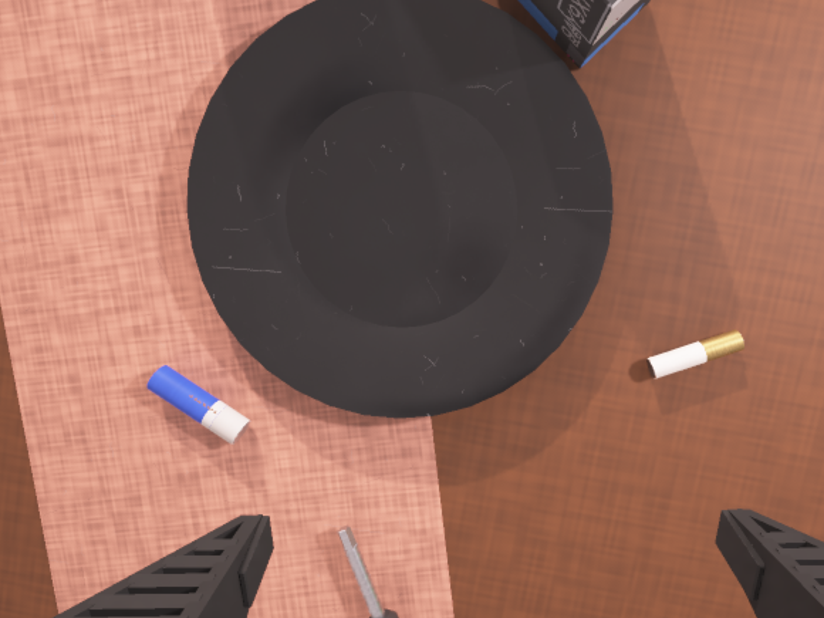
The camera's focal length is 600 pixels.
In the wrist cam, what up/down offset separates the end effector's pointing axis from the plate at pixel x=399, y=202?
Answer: 1.6 in up.
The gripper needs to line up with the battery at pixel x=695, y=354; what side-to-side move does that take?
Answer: 4.2 in to the right.
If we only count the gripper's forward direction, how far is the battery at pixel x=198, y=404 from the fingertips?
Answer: 6.1 in.
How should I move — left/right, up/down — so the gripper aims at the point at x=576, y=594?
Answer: 2.2 in to the right; 6.0 in down.
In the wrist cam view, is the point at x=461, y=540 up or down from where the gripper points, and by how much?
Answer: 5.0 in down.
